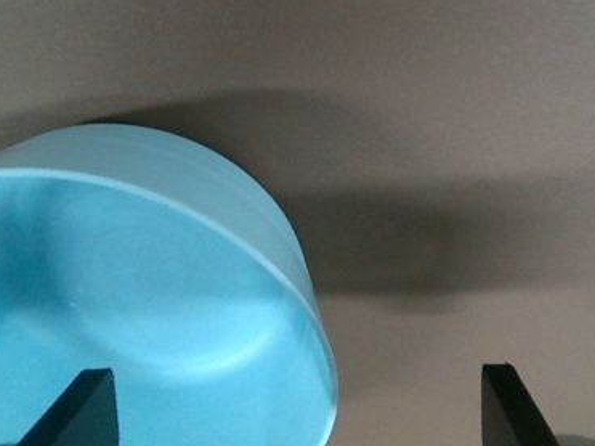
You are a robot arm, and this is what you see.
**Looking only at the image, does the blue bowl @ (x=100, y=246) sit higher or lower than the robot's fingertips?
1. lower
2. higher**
2. higher

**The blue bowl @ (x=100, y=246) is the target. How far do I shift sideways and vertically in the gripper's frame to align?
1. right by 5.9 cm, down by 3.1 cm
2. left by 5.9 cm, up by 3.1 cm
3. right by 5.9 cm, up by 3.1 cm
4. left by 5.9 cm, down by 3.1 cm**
2. left by 5.9 cm, up by 3.1 cm

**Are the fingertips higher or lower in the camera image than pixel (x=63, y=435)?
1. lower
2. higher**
2. higher

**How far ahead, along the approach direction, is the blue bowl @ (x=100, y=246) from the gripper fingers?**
1.9 cm.

